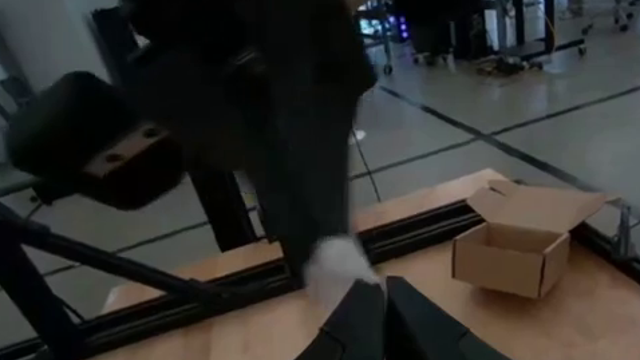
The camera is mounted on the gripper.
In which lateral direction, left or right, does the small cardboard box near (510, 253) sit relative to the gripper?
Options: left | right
right
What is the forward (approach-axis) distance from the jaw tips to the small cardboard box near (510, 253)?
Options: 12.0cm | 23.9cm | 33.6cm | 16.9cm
33.6cm
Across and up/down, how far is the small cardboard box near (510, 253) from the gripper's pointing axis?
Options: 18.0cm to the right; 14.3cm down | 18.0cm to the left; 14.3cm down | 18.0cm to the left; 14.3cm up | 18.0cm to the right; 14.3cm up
18.0cm to the right; 14.3cm down
